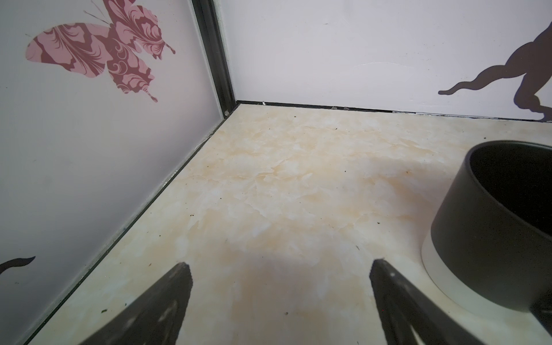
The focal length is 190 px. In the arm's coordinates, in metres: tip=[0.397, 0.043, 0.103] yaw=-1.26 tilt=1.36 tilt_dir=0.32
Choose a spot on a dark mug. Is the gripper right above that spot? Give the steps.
Dark mug: at (487, 243)
Spot straight below the gripper: (286, 331)
Offset right in the image ≈ 0.128 m
Offset up in the image ≈ 0.021 m
Image right, in the arm's axes = (cos(yaw), sin(yaw)) = (cos(-1.26), sin(-1.26)) = (0.306, -0.952)
Image up, in the arm's axes = (-sin(yaw), cos(yaw)) = (0.952, 0.306)
Move = offset right × image right + offset up × image up = 0.128 × (0.306, -0.952) + 0.021 × (0.952, 0.306) = (0.059, -0.115) m
Target = tip + move = (0.397, 0.043) + (0.059, -0.115) = (0.456, -0.072) m
Distance to move = √(0.059² + (-0.115)²) = 0.129 m
Lined up (within 0.02 m)? 0.129 ≥ 0.02, so no
